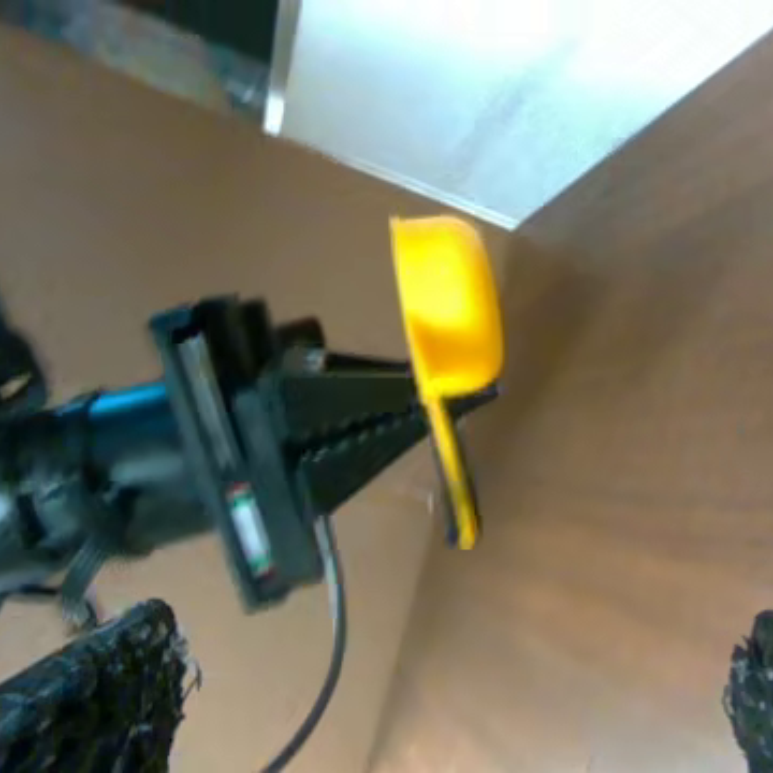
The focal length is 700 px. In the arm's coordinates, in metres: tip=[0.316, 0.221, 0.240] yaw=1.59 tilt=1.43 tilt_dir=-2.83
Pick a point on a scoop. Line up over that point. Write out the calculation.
Scoop: at (447, 323)
Going straight down, the gripper lands: right of the picture
Gap right in the picture ≈ -0.044 m
Gap up in the picture ≈ 0.127 m
Picture right, in the arm's axes = (cos(yaw), sin(yaw)) = (cos(1.59), sin(1.59)) = (-0.019, 1.000)
Picture up, in the arm's axes = (-sin(yaw), cos(yaw)) = (-1.000, -0.019)
Move = gap right × picture right + gap up × picture up = -0.044 × (-0.019, 1.000) + 0.127 × (-1.000, -0.019) = (-0.126, -0.046) m
Target = tip + move = (0.316, 0.221) + (-0.126, -0.046) = (0.190, 0.175) m
Distance to move = √((-0.126)² + (-0.046)²) = 0.134 m
Lined up already (within 0.02 m)? 0.134 ≥ 0.02, so no
